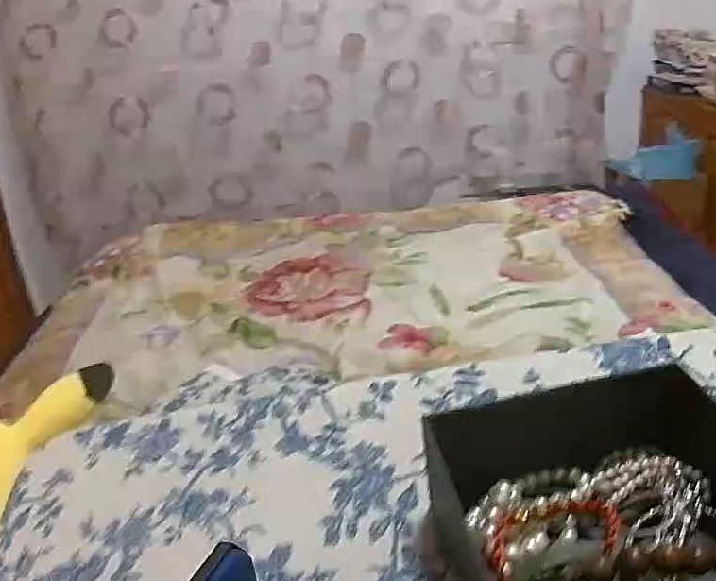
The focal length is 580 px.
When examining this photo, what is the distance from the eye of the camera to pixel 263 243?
1.357 metres

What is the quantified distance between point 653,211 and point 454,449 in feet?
4.255

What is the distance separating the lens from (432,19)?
1.878 meters

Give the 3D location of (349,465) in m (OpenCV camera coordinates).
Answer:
(-0.006, 0.090, 0.295)

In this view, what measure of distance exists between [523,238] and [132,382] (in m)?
0.847

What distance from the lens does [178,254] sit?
1289 mm

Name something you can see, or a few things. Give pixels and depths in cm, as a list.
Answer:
- square black jewelry box [628,415]: 25.0 cm

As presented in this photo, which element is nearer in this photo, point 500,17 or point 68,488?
point 68,488

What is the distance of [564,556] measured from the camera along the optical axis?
0.207 metres

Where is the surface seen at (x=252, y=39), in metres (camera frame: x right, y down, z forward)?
(-0.393, -0.860, 1.852)

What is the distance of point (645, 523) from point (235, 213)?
2015 mm

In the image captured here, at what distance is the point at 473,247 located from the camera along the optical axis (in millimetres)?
1225

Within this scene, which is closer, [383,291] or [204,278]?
[383,291]

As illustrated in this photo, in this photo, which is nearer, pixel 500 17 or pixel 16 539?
pixel 16 539

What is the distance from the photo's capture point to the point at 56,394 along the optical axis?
0.599 m

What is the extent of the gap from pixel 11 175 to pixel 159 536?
6.824 feet

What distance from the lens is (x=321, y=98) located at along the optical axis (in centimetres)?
196.7

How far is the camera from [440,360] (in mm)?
851
